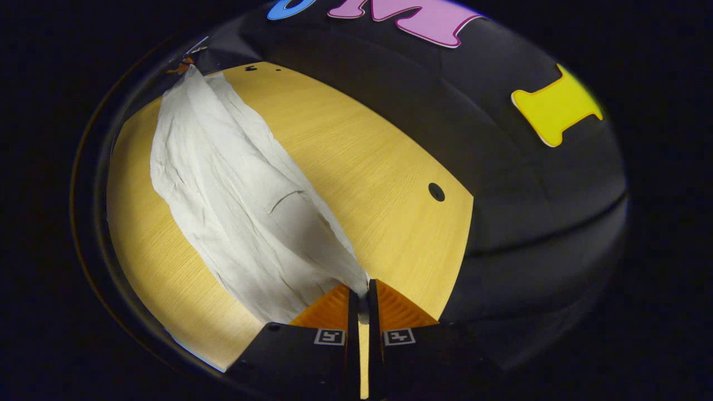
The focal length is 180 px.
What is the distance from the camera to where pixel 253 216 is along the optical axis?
0.570 ft

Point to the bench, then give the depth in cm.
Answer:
(356, 156), 35.2 cm

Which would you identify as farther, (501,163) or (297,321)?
(501,163)

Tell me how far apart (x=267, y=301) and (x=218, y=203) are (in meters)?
0.138

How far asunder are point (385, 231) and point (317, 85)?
548 mm

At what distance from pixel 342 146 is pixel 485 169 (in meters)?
0.359

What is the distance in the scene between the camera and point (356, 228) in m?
0.272

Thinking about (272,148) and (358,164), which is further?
(358,164)

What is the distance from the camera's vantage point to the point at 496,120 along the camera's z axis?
0.835ft

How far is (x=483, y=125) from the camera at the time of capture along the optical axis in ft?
0.940

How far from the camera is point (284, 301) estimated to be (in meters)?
0.150

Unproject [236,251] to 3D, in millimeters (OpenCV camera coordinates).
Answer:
(-134, 58, 159)

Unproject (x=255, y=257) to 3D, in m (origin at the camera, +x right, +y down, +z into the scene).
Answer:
(-0.110, 0.065, 0.164)

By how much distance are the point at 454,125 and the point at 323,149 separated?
30.4 cm

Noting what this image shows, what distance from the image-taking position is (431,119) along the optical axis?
35.8cm

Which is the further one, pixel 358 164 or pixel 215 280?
pixel 358 164

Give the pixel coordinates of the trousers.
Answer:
(234,194)

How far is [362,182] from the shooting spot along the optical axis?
0.325 m

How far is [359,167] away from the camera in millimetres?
338
